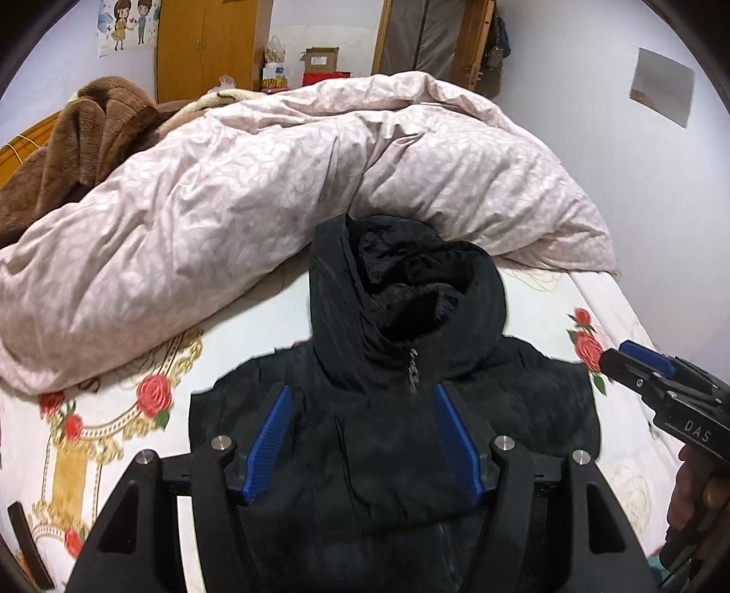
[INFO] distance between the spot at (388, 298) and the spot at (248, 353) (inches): 9
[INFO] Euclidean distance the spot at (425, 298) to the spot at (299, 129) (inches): 12
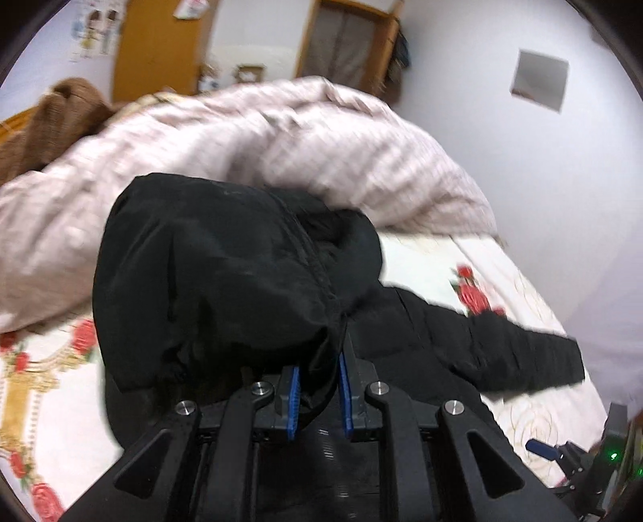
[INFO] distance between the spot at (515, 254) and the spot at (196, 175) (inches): 60
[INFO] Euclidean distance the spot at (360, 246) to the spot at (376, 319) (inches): 4
